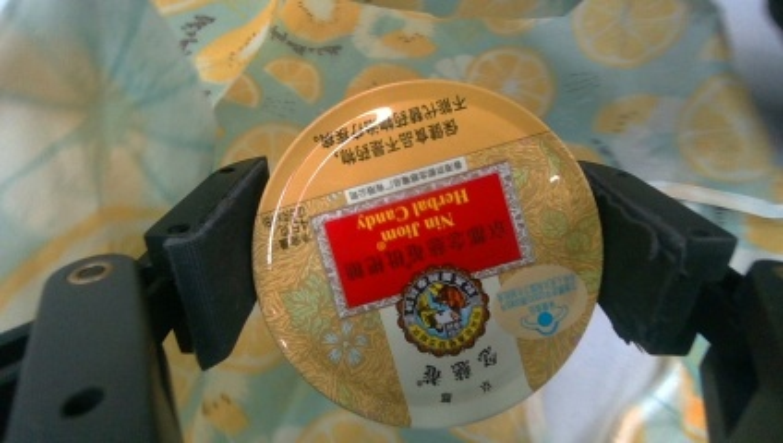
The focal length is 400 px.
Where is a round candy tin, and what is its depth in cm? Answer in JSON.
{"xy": [427, 248], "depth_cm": 7.3}
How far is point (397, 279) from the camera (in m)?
0.073
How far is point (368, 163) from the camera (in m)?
0.072
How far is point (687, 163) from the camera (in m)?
0.195
